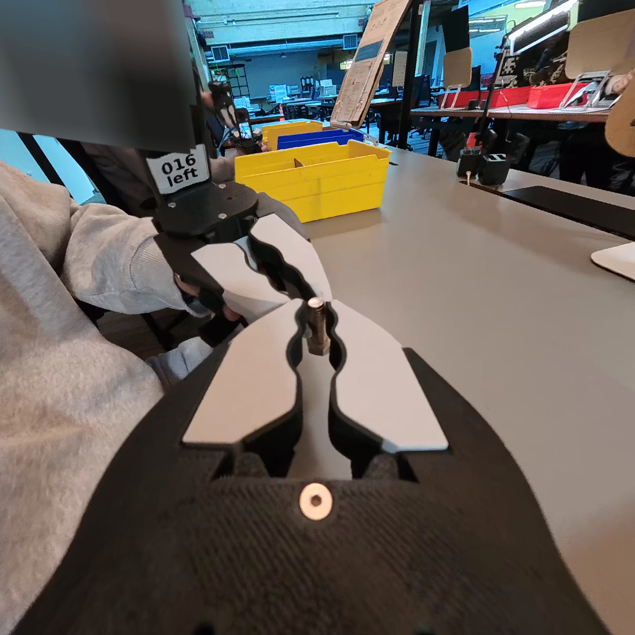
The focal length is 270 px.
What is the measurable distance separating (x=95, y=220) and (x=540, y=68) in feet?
8.929

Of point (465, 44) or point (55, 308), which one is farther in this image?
point (465, 44)

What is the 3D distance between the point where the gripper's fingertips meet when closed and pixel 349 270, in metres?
0.249

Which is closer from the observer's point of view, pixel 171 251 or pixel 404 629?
pixel 404 629

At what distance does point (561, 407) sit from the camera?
20.2 cm

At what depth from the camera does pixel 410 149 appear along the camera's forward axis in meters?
4.513

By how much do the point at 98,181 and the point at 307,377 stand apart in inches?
42.64

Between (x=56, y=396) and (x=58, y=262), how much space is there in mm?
164

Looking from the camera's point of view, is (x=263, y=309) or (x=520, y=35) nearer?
(x=263, y=309)

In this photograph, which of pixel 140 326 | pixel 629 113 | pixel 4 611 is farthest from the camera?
pixel 140 326

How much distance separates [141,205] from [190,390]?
1093 mm

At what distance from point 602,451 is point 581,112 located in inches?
79.90

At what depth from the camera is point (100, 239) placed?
294 millimetres

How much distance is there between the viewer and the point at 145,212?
0.970 meters

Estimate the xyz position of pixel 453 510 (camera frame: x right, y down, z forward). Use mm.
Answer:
(25, 36, 50)

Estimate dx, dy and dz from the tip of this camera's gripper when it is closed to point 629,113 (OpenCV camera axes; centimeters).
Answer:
(32.7, -20.6, 13.4)

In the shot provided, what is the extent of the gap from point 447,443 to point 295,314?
0.072m

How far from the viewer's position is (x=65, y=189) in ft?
1.024

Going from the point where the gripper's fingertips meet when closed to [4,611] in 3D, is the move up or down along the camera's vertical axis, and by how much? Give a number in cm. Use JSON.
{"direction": "down", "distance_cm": 14.0}

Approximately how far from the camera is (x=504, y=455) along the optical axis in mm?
63

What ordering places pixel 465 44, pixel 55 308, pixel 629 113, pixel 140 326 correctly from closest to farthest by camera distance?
pixel 55 308 → pixel 629 113 → pixel 140 326 → pixel 465 44

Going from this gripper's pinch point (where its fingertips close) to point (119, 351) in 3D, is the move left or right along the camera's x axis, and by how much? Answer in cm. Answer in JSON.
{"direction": "left", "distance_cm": 21.2}

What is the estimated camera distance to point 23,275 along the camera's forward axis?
0.238 metres

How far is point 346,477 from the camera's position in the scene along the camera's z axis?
0.585 ft

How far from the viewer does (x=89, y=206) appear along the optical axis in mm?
320

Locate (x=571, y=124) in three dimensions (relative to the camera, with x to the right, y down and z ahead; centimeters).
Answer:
(141.3, -106.9, 147.9)

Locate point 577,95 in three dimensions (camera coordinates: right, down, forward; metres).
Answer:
(1.503, -1.284, 1.540)
